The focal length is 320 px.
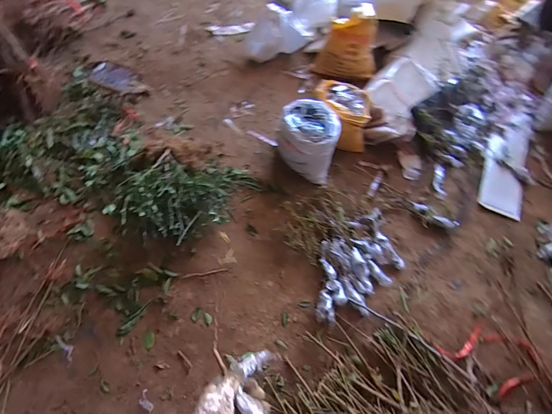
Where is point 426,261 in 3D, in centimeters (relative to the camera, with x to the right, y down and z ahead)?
(65.8, 24.1, 142.9)

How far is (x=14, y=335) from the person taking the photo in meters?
1.21

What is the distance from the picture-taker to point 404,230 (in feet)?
4.84

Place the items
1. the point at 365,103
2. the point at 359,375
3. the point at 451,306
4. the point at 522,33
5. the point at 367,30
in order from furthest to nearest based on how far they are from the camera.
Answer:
1. the point at 522,33
2. the point at 367,30
3. the point at 365,103
4. the point at 451,306
5. the point at 359,375

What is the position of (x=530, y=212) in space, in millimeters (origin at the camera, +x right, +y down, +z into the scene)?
(1237, 26, 1612)

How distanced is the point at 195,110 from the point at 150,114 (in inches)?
10.97

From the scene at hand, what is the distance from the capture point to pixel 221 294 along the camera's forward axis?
1.33 meters

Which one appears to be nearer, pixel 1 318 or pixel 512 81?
pixel 1 318

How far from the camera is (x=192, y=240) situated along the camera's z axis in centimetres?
138.5

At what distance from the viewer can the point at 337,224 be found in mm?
1433

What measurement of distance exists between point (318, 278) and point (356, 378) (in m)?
0.39

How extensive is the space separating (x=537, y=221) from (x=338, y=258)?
995 millimetres

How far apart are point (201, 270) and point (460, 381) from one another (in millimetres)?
1058

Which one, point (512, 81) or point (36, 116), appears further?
point (512, 81)

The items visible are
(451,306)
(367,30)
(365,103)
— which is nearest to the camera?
(451,306)

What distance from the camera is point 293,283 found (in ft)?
4.44

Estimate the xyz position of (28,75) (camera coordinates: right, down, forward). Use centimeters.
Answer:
(-129.3, -68.3, 158.2)

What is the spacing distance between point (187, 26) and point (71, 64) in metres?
0.79

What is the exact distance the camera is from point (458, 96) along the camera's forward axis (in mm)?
1790

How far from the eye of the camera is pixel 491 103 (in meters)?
1.76

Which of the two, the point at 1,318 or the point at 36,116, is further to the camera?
the point at 36,116

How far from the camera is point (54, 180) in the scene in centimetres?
154.0

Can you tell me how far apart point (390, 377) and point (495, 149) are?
1302 mm
